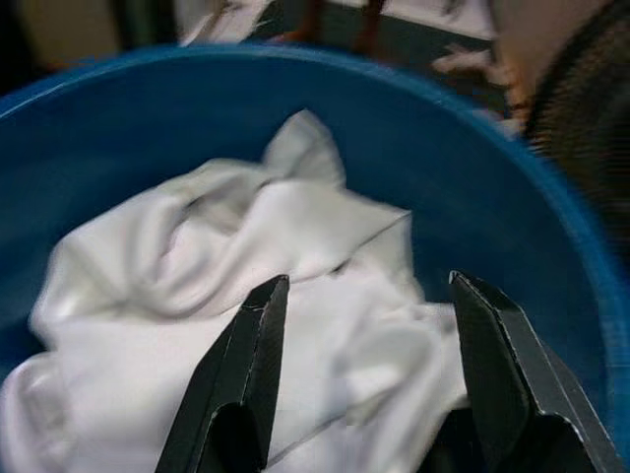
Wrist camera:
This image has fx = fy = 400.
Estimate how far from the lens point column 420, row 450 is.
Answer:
Depth: 6.9 in.
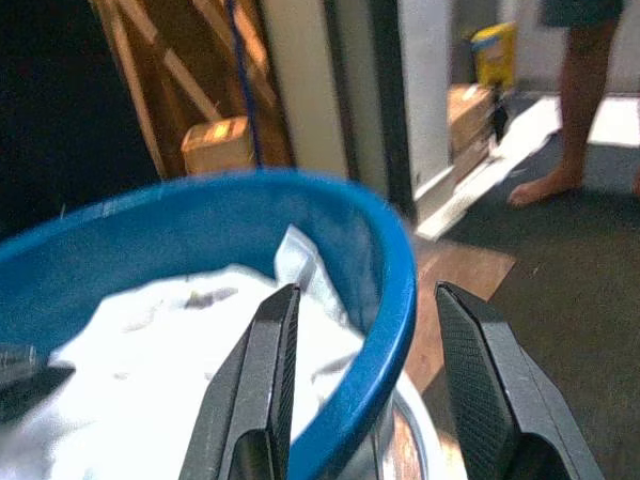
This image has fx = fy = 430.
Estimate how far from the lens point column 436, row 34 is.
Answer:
Depth: 41.0 in.
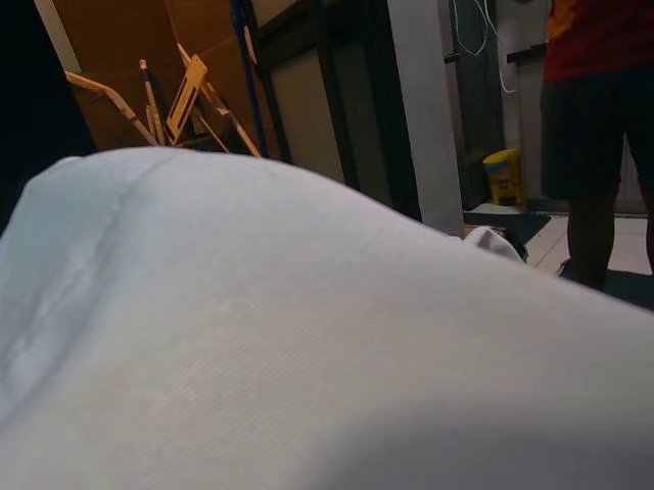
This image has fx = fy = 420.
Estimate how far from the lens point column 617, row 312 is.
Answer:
Depth: 2.7 in.
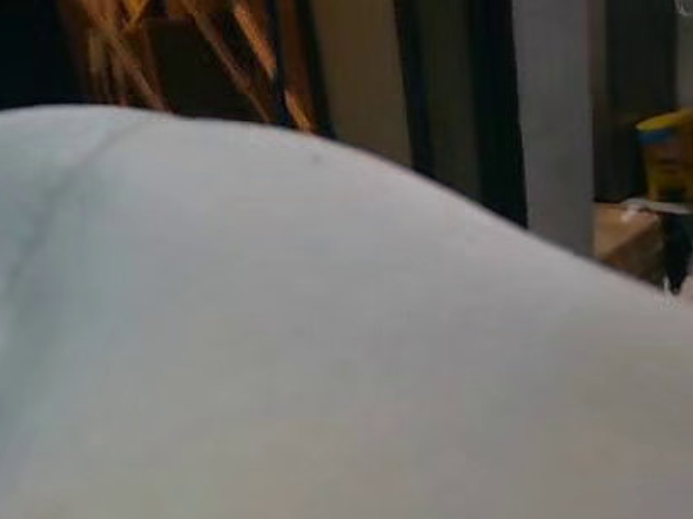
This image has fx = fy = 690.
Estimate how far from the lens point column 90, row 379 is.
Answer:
Depth: 2.5 in.
